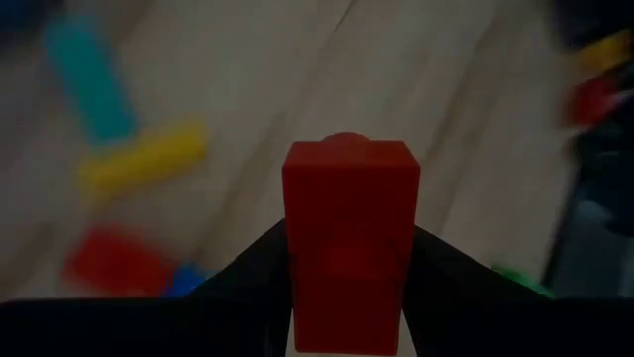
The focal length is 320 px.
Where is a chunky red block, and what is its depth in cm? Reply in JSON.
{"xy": [351, 174], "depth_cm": 7.3}
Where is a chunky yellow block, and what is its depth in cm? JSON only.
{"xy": [140, 163], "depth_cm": 19.6}
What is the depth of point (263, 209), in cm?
23.8
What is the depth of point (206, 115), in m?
0.228
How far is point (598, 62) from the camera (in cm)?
40.7
